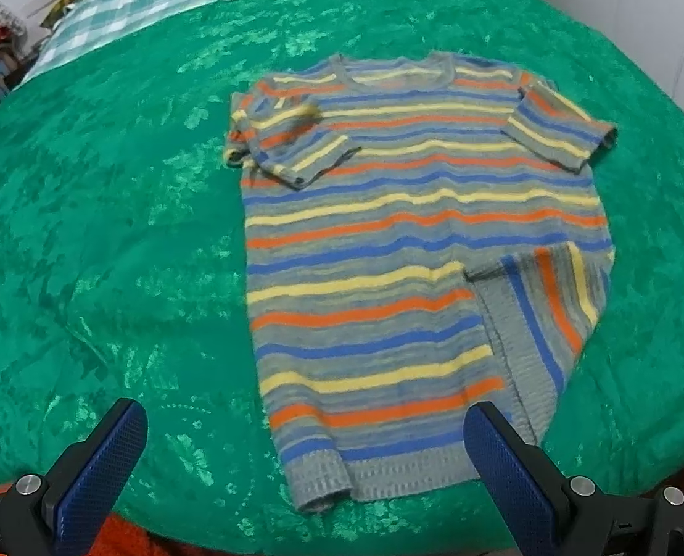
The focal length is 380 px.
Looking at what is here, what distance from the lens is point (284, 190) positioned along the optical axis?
35.9cm

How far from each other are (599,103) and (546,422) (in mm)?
445

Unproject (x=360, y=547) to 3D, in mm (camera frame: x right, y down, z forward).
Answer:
(17, 174, 201)

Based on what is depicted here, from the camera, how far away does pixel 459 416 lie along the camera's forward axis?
9.00 inches

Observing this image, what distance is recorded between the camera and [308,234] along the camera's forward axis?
1.066ft

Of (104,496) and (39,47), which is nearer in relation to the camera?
(104,496)

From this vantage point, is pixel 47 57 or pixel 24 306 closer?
pixel 24 306

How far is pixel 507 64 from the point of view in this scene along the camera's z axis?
453mm

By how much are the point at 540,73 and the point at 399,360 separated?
48.5cm

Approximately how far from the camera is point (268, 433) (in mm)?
237

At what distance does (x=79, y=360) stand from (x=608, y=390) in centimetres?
43.9

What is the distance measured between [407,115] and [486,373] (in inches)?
12.01

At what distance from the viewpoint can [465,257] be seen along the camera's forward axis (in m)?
0.30

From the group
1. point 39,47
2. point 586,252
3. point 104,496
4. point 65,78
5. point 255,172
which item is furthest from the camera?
point 39,47

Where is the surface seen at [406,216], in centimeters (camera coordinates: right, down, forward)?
(5.6, -5.3, 32.4)

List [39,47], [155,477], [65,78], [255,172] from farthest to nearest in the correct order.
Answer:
1. [39,47]
2. [65,78]
3. [255,172]
4. [155,477]

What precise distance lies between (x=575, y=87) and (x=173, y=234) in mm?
565

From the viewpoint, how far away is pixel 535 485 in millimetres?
68

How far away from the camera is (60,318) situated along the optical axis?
0.30m

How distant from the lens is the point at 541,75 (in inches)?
17.53

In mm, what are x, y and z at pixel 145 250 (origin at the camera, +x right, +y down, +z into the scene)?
(-194, -29, 339)

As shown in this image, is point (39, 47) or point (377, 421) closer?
point (377, 421)

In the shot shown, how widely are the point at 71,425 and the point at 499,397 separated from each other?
1.078ft
